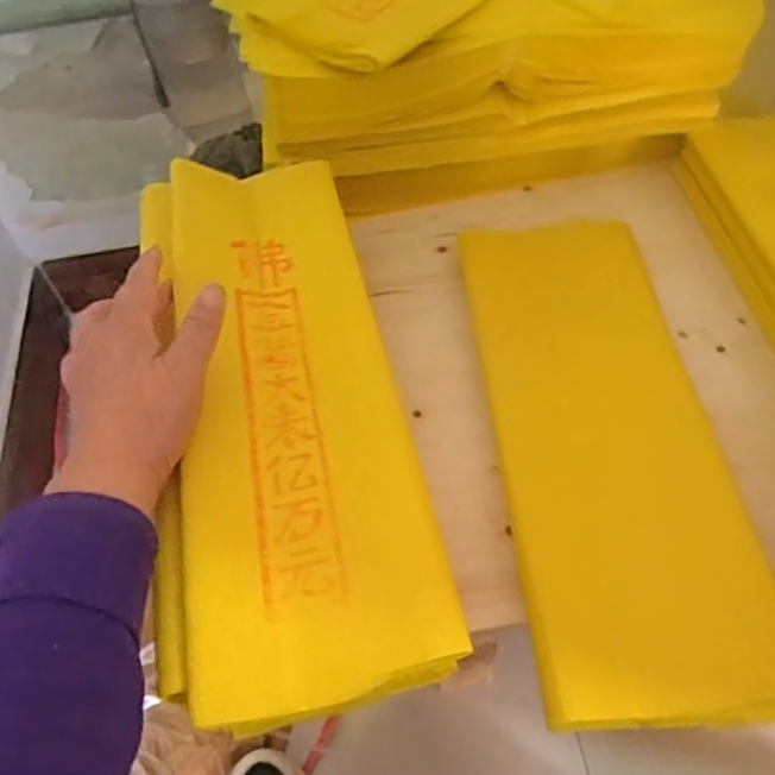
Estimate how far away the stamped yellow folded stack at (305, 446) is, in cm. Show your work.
Edge pixels: (179, 158), (330, 713)
Physical size ≈ 32.9 cm
Size in the image = √((330 − 179)² + (713 − 158)²) = 575 px
Focal length ≈ 720 px
Distance from the camera = focal length × physical size ÷ size in the image = 720 × 32.9 ÷ 575 = 41.2 cm
